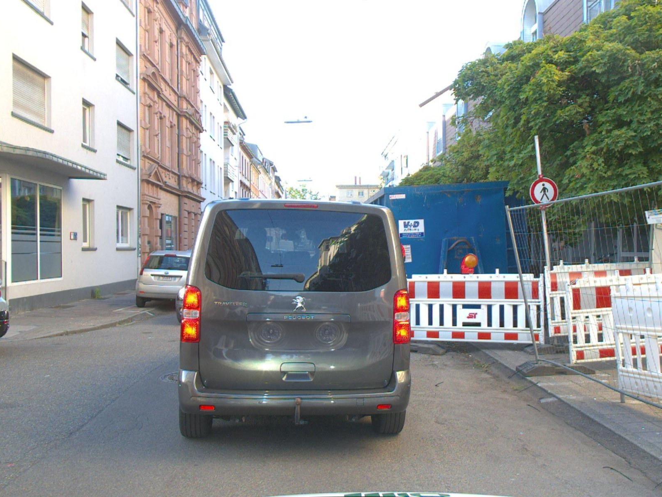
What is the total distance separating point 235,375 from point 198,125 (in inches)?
1292

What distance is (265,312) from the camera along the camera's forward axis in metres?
4.95

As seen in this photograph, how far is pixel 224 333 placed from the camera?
497 cm

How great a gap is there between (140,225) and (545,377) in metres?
20.8

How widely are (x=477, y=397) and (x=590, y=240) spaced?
20892mm

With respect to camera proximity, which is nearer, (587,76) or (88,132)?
(587,76)

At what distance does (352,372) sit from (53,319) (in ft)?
39.1

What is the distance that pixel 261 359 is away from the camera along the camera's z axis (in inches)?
195

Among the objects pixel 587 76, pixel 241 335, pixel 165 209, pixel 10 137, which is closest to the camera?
pixel 241 335

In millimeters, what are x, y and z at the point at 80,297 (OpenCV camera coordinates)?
(-7232, 1357, 19708)

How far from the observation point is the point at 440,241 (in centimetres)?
1162

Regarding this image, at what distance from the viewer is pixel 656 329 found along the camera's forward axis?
234 inches

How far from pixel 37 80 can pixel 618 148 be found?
564 inches

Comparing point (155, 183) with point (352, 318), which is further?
point (155, 183)

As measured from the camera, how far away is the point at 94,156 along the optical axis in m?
21.0

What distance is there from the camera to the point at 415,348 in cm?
519

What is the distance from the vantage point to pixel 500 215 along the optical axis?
11700 millimetres

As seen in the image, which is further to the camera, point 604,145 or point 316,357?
point 604,145

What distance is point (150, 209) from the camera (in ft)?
91.6

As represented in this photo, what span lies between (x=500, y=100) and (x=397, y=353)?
7.53m

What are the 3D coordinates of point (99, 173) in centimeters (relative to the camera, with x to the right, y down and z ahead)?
(-731, -225, 2144)

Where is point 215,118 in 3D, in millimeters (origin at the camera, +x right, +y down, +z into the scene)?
(-7794, -8357, 45401)

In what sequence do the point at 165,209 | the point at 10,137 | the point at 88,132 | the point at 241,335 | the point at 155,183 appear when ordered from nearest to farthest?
the point at 241,335 → the point at 10,137 → the point at 88,132 → the point at 155,183 → the point at 165,209
